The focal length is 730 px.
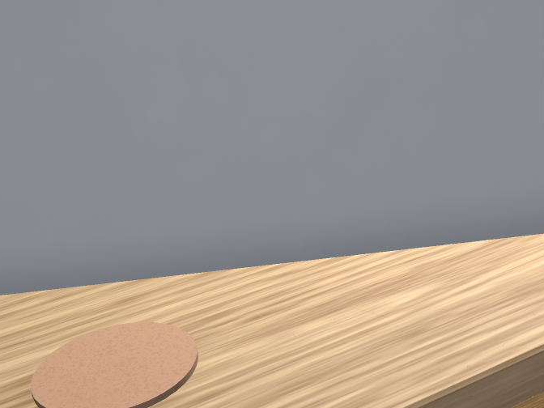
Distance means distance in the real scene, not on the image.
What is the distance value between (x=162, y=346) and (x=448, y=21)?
0.279m

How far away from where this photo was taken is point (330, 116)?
19.84 inches

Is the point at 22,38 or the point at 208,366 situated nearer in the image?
the point at 208,366

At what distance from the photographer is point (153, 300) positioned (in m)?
0.509

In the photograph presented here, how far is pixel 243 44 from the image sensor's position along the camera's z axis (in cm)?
48.7

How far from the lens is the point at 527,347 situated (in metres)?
0.399

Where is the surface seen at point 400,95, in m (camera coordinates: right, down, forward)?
(0.087, -0.074, 0.499)

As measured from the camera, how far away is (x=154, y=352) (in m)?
0.433

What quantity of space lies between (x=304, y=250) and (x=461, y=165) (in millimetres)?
126

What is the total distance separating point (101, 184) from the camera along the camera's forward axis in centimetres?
52.0

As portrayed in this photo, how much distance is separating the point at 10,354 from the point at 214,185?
17.8cm

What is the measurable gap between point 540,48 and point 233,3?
20.5cm

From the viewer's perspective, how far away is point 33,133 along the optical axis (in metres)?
0.507

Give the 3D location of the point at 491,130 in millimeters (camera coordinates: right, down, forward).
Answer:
(151, -50, 508)

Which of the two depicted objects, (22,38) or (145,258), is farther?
(145,258)

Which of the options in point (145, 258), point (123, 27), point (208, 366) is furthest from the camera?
point (145, 258)

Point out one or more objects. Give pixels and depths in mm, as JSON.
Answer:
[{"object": "coaster", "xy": [116, 367], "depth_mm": 422}]

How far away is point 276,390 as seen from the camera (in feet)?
1.275
